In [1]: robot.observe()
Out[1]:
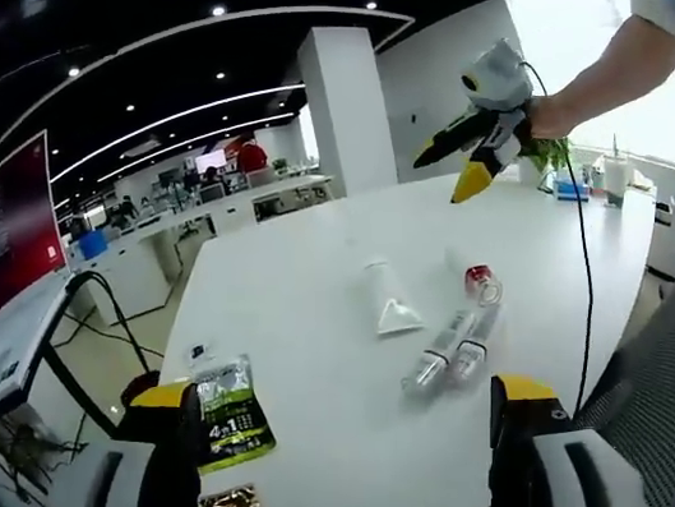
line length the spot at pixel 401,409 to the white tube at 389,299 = 19 centimetres.
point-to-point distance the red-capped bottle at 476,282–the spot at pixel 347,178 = 264 centimetres.
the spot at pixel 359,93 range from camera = 254 centimetres.
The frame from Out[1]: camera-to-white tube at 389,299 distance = 37 centimetres.
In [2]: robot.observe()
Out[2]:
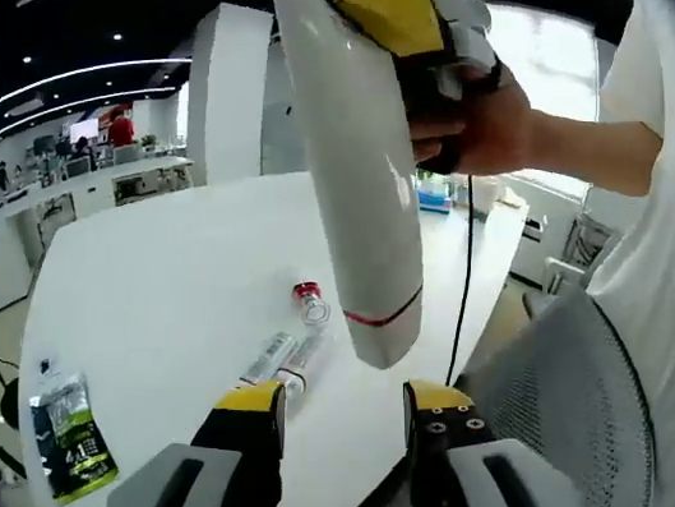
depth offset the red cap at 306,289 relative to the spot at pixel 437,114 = 21 centimetres.
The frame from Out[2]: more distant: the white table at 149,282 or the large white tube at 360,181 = The white table.
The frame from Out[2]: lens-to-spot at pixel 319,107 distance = 7 centimetres.
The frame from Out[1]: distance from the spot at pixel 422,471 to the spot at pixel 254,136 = 598 centimetres.
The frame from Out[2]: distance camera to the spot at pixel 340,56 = 6 centimetres.
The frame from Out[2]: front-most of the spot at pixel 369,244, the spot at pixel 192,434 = The spot at pixel 369,244.
